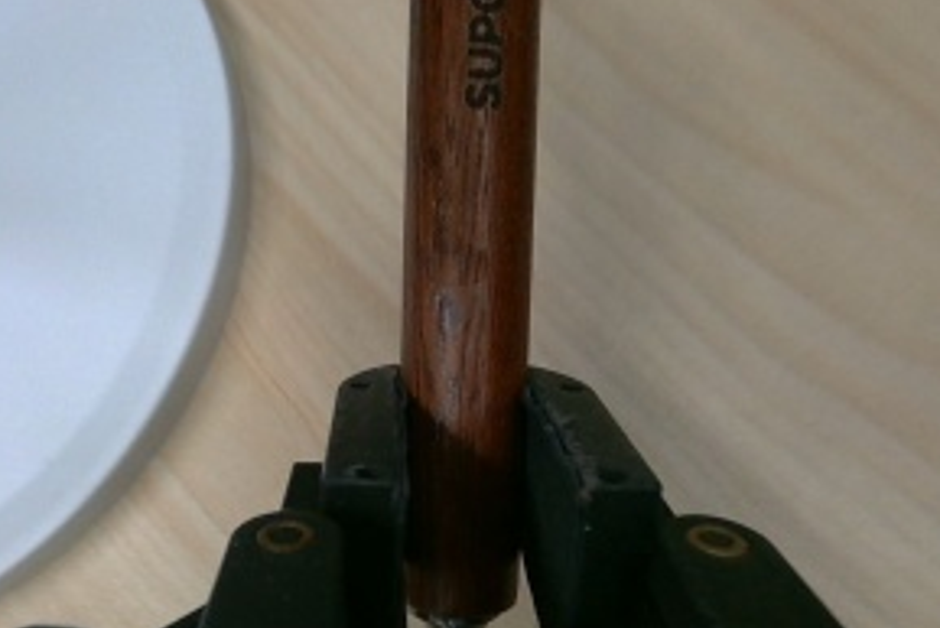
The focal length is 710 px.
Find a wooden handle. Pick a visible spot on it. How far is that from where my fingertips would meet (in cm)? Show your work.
Where the fingertips would meet: at (444, 425), depth: about 11.2 cm
Wooden handle: at (473, 17), depth: about 8.4 cm
Ahead = object depth - fingertip depth = 8.4 - 11.2 = -2.8 cm
Right of the fingertips: about 0.1 cm
Down from the fingertips: about -5.1 cm
Distance = sqrt(ahead^2 + right^2 + down^2) = sqrt((-2.8)^2 + 0.1^2 + (-5.1)^2) = 5.8 cm
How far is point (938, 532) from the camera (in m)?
0.14
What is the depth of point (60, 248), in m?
0.15
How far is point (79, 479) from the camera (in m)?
0.14
